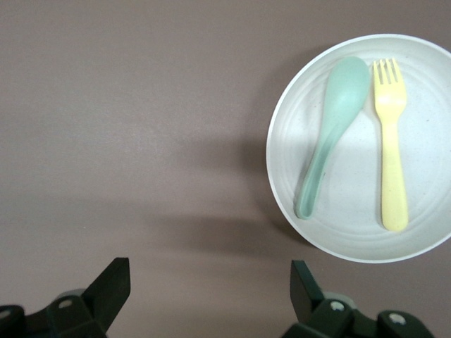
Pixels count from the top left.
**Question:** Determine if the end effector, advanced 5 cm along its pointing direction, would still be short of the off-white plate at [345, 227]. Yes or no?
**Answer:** Yes

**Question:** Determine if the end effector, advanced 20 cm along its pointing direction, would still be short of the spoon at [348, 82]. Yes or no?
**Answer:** No

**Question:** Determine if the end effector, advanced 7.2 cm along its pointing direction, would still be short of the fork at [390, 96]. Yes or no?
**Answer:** Yes

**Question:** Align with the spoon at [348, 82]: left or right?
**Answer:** Right

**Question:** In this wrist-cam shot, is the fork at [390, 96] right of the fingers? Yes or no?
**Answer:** Yes

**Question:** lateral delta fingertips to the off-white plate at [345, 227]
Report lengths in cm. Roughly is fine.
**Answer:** Right: 13 cm

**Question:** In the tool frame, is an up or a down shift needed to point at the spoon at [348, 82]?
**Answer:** Up

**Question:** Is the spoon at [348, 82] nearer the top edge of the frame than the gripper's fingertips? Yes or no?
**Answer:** Yes

